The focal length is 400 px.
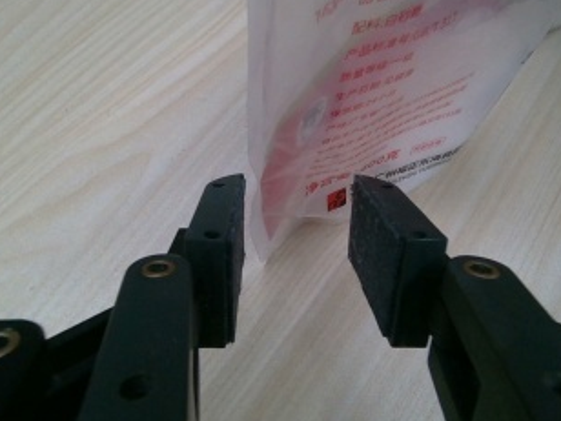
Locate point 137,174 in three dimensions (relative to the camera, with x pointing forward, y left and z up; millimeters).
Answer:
(178, 65, 17)

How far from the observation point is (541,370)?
52 millimetres

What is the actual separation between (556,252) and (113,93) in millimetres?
217

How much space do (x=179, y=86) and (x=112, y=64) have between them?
4.0 centimetres

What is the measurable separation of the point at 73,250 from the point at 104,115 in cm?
7.0

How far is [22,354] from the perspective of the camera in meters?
0.056

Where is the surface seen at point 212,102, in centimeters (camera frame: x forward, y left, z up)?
(19.8, 3.4, 5.4)

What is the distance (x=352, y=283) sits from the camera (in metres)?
0.159

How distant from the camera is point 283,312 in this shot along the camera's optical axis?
15.3cm

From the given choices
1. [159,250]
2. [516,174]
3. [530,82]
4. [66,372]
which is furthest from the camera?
[530,82]

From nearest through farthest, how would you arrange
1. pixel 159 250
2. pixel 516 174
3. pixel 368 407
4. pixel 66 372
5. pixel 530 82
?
pixel 66 372 < pixel 368 407 < pixel 159 250 < pixel 516 174 < pixel 530 82

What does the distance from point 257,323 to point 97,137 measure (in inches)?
4.58

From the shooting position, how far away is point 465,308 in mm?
66

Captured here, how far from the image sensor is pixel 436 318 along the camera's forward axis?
3.13 inches

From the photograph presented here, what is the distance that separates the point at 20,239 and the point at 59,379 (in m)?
0.124

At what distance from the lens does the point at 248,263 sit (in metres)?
0.162

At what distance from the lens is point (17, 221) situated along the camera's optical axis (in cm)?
16.6

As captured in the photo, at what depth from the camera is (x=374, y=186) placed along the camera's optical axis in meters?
0.103

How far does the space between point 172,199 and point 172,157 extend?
0.072 feet

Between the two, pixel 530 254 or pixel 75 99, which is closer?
pixel 530 254

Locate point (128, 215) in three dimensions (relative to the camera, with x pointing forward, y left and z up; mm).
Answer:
(169, 66, -2)

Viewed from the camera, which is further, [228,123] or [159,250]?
[228,123]
